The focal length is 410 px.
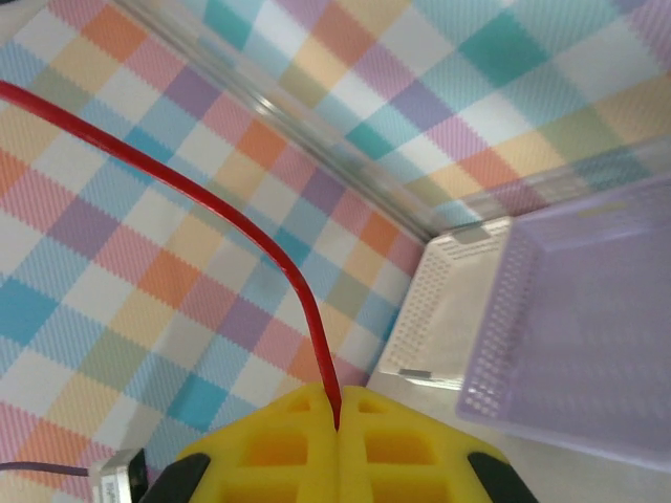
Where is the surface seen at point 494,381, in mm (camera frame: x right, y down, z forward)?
(232, 183, 580)

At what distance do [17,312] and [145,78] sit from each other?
0.495 metres

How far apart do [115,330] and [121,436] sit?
0.621ft

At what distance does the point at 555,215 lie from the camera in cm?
61.6

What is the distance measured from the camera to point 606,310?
539 mm

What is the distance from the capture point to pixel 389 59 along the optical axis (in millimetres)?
649

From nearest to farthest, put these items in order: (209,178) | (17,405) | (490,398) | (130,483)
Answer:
(130,483) → (490,398) → (17,405) → (209,178)

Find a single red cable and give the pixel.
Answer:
(210, 199)

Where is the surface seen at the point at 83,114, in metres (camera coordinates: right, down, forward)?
(-0.462, -0.259, 0.764)

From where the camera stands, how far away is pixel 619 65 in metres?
0.489

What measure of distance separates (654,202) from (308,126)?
2.127 feet

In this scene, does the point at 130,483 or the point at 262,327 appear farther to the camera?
the point at 262,327

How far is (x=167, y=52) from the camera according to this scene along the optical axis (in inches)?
33.13

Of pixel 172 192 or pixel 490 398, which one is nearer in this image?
pixel 490 398

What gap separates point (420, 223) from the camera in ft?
3.426

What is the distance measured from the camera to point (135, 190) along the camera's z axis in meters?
0.786

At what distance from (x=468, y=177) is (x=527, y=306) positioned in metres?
0.286

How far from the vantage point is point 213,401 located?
80.8 cm
